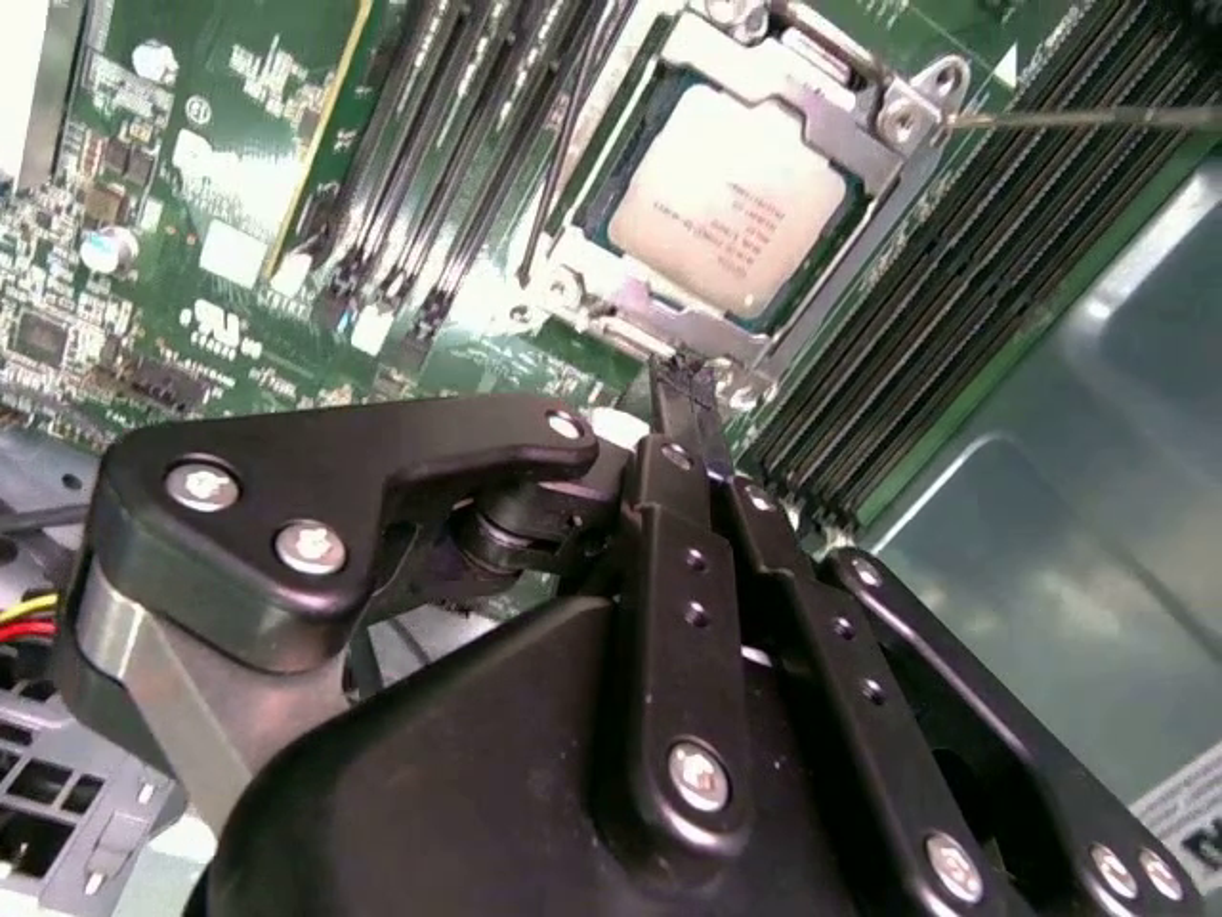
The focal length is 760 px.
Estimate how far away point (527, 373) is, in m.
0.197
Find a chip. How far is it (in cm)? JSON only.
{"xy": [728, 205], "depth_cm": 16.8}
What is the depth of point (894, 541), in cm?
21.4
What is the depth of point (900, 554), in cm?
21.0
